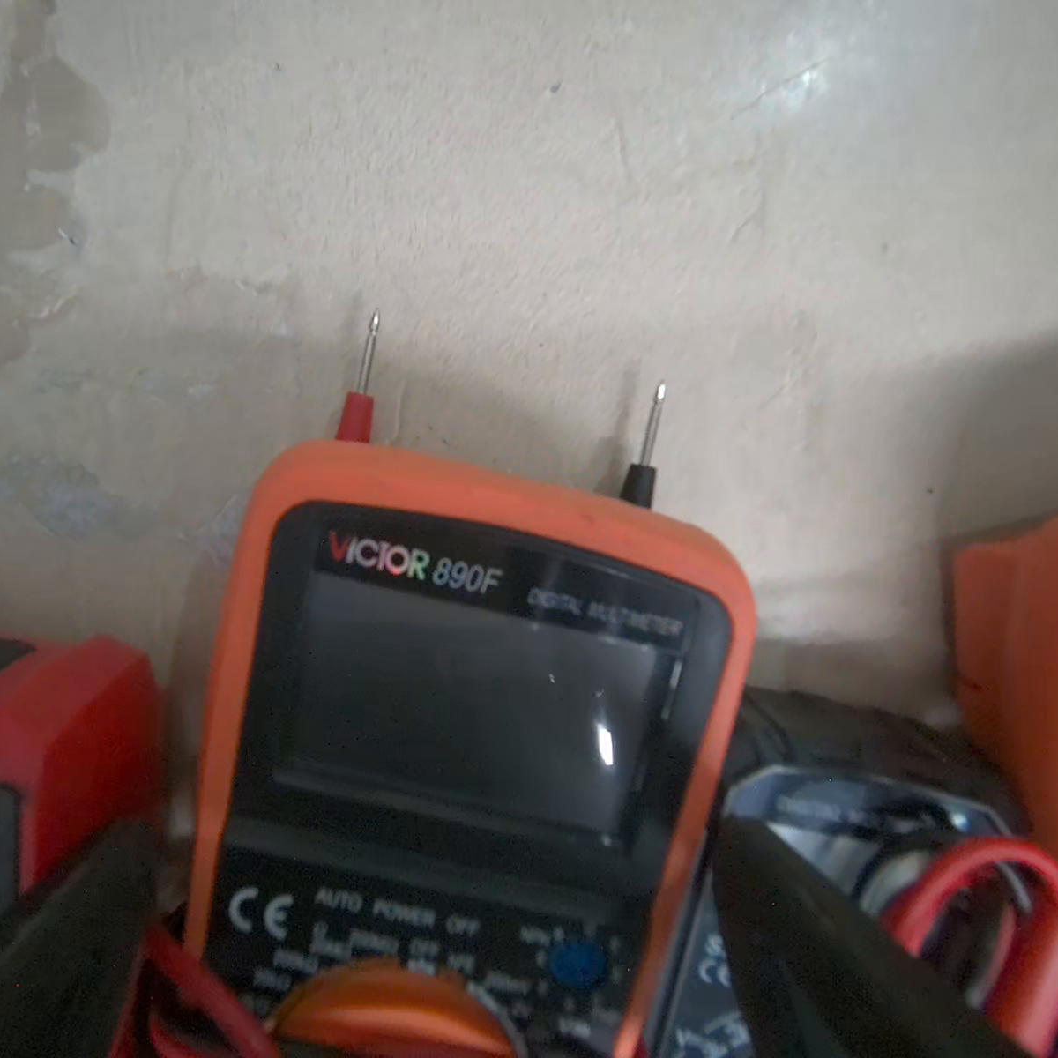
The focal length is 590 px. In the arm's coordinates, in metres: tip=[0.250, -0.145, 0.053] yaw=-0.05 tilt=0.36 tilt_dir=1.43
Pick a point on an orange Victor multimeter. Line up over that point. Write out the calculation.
Orange Victor multimeter: pixel (470, 696)
Going straight down, the gripper lands at: (442, 850)
Offset right in the image ≈ 0.005 m
Offset up in the image ≈ 0.026 m
Image right, in the arm's axes = (cos(yaw), sin(yaw)) = (cos(-0.05), sin(-0.05)) = (0.999, -0.050)
Image up, in the arm's axes = (-sin(yaw), cos(yaw)) = (0.050, 0.999)
Move = offset right * image right + offset up * image up = 0.005 * (0.999, -0.050) + 0.026 * (0.050, 0.999) = (0.006, 0.026) m
Goal = tip + move = (0.250, -0.145) + (0.006, 0.026) = (0.256, -0.119) m
Distance to move = sqrt(0.006^2 + 0.026^2) = 0.027 m
Lined up before moving (within 0.02 m)? 0.027 >= 0.02, so no
